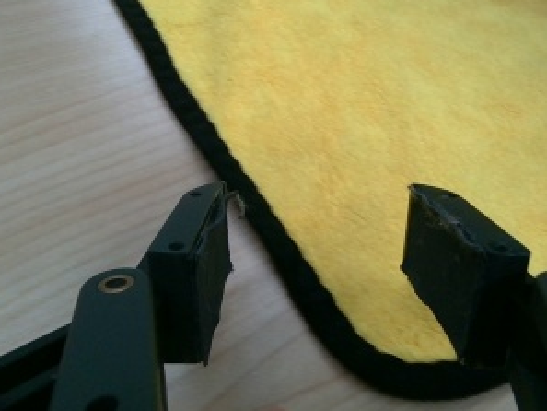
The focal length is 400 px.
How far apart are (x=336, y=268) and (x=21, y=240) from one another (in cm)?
9.9

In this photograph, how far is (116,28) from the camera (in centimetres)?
18.6

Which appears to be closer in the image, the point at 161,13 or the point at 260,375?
the point at 260,375

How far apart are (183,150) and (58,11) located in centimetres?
10.6

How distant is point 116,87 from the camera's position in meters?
0.164

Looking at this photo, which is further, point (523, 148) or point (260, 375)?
point (523, 148)

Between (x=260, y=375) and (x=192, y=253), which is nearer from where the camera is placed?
(x=192, y=253)

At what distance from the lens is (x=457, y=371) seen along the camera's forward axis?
0.364ft

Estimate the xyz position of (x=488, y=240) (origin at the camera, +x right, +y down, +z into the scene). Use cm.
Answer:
(3.9, 0.6, 7.2)

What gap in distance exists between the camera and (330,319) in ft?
0.386

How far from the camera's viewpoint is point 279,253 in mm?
128

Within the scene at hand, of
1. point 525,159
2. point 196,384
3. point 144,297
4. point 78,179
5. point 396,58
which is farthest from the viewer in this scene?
point 396,58

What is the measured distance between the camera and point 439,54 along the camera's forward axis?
0.633 ft

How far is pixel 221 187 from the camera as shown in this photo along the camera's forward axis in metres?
0.095

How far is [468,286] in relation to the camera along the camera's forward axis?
72mm

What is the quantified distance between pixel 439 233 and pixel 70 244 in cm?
10.7

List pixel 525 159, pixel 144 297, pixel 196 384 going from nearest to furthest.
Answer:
pixel 144 297 → pixel 196 384 → pixel 525 159

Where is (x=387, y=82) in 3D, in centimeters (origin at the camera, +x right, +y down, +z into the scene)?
(5.1, -5.5, 17.9)

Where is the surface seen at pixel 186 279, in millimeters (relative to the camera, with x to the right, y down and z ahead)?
(-15, 13, 70)

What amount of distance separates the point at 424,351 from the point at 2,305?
0.121 metres

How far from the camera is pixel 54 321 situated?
0.112 metres

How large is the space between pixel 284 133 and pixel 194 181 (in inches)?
1.60

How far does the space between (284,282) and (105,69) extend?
12.0 cm
